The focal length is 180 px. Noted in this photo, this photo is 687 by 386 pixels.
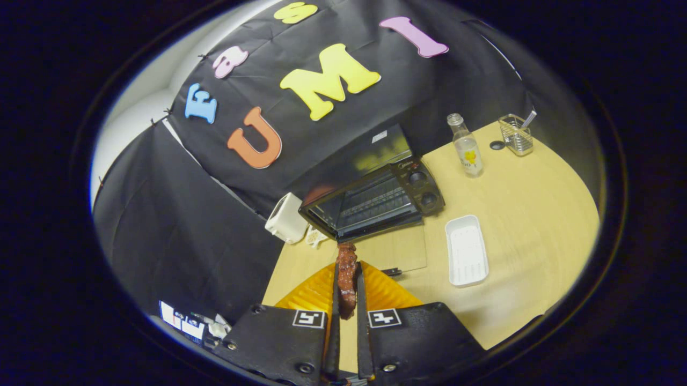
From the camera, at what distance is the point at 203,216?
702mm

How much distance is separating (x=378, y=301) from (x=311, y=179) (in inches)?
31.56

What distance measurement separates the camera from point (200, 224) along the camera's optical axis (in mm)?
696

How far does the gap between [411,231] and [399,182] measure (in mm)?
163

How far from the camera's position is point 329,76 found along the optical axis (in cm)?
51.0

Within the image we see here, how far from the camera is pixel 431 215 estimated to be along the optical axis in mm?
408

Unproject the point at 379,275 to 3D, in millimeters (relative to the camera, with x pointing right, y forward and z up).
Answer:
(24, 108, -62)

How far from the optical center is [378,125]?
616mm

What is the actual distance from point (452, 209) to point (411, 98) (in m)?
0.481

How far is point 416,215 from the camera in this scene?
1.332 feet

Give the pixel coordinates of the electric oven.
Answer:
[375, 201]

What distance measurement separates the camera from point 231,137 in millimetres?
714

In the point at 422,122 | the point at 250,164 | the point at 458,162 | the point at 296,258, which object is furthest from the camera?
the point at 250,164

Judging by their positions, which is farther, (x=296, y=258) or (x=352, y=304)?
(x=296, y=258)

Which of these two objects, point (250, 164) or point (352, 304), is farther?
point (250, 164)

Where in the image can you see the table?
[537,214]

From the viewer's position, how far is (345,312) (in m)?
0.083

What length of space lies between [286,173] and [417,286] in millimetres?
785

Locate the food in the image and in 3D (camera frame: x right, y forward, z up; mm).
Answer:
(347, 278), at (1, 102, -60)

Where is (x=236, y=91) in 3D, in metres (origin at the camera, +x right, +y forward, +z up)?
(-0.530, 0.548, 0.591)
